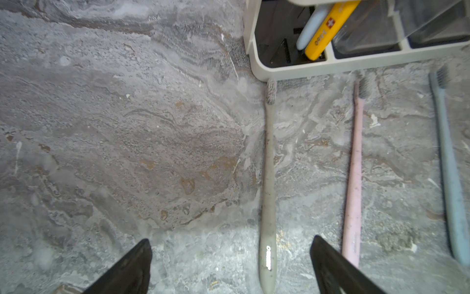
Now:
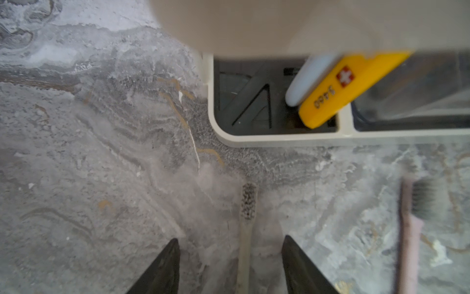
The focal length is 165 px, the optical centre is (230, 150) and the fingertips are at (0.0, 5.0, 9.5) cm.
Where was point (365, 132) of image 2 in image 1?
[340, 59]
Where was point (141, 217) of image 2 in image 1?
[204, 110]
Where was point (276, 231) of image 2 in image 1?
[286, 114]
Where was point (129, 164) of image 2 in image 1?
[193, 80]
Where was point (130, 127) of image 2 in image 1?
[192, 57]
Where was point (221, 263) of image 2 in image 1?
[256, 133]
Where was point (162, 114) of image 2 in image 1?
[211, 48]
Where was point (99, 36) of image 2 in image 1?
out of view
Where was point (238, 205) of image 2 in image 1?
[263, 100]
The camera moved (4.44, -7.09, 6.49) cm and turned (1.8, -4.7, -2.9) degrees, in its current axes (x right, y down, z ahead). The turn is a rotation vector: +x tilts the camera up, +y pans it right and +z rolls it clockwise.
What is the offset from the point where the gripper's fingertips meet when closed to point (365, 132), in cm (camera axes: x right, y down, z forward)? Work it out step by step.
Same point in image 1: (340, 59)
Lens distortion: small, but non-square pixels can throw off triangulation
Depth by eye: about 8.7 cm
Right of the camera = (x - centre x) * depth / focal length = (365 - 230) * 8.7 / 165 = 7.1 cm
Down from the camera = (y - centre y) * depth / focal length = (132 - 150) * 8.7 / 165 = -0.9 cm
Offset = (right, down, depth) - fingertips = (7.1, -0.9, 8.7) - (0.0, 5.0, 9.5) = (7.1, -5.9, -0.8) cm
If I closed now, would that point be between the fingertips? no
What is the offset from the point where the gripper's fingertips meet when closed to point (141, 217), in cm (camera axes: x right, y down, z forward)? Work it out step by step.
Same point in image 1: (204, 110)
Lens distortion: small, but non-square pixels can throw off triangulation
Depth by eye: about 10.1 cm
Right of the camera: about -5.4 cm
Down from the camera: about 3.8 cm
Offset = (right, down, depth) - fingertips = (-5.4, 3.8, 10.1) - (0.0, 5.0, 9.5) = (-5.4, -1.2, 0.6) cm
If I closed now, would that point be between the fingertips? no
